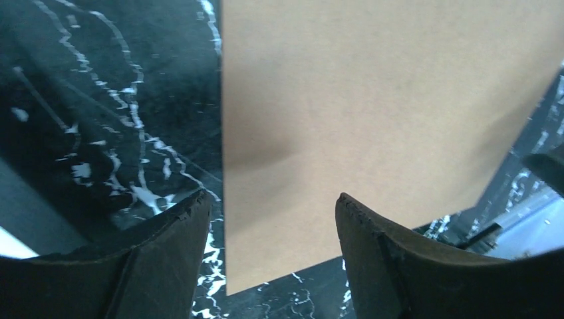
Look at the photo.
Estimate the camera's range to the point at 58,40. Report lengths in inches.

Approx. 3.9 in.

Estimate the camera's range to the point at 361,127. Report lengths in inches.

Approx. 7.3 in.

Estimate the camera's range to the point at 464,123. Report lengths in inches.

Approx. 9.2 in.

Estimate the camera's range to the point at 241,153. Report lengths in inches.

Approx. 6.1 in.

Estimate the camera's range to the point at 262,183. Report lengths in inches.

Approx. 6.9 in.

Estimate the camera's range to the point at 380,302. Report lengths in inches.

Approx. 3.5 in.

